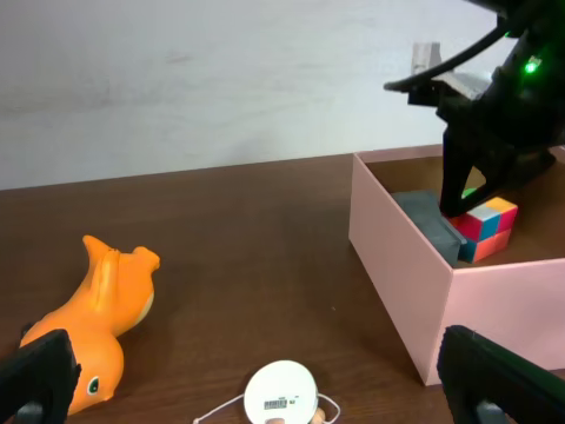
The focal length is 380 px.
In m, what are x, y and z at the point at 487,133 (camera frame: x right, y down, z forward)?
(0.142, -0.054, 0.272)

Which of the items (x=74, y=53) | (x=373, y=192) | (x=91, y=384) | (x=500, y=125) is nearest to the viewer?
(x=91, y=384)

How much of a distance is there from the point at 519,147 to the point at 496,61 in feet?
1.389

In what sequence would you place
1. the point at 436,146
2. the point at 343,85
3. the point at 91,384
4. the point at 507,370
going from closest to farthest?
the point at 507,370 < the point at 91,384 < the point at 436,146 < the point at 343,85

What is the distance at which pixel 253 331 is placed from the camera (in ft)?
1.053

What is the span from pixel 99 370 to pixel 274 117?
1.464ft

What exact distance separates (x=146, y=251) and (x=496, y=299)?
0.885 ft

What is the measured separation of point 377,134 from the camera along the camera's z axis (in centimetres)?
63.6

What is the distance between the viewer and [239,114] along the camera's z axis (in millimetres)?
585

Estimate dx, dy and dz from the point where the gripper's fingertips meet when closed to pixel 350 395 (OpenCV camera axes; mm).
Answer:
(53, 94, 173)

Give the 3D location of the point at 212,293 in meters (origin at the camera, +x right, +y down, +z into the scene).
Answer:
(-0.067, 0.078, 0.361)

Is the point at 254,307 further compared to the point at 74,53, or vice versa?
the point at 74,53

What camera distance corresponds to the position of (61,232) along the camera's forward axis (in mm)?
464

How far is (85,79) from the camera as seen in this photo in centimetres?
52.5

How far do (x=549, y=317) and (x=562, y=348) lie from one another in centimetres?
3.8

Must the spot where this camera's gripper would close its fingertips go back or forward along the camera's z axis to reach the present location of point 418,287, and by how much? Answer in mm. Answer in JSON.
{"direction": "forward", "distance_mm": 176}

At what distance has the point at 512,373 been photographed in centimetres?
7.2

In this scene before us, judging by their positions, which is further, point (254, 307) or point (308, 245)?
point (308, 245)

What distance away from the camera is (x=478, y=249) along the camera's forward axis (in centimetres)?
37.6

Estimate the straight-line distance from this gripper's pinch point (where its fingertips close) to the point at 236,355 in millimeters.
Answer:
221

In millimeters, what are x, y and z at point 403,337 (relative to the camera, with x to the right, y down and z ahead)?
(95, 99, 307)

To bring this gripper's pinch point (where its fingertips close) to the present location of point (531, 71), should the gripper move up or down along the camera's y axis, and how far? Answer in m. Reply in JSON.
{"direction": "up", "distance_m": 0.125}

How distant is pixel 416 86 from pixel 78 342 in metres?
0.330

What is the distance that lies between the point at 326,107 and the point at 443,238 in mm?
341

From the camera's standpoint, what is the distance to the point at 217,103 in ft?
1.872

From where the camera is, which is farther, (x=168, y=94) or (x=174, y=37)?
(x=168, y=94)

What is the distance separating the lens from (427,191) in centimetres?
36.4
